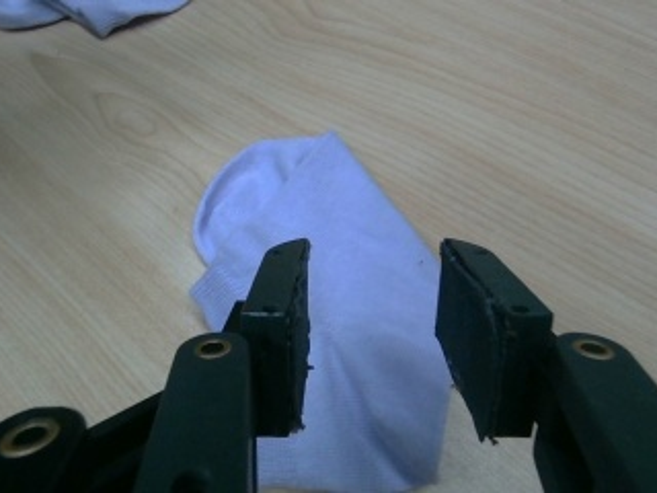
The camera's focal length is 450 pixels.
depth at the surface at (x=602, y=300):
15.8 centimetres.
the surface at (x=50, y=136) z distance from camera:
21.2 centimetres.
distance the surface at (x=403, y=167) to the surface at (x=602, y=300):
9.3 centimetres.
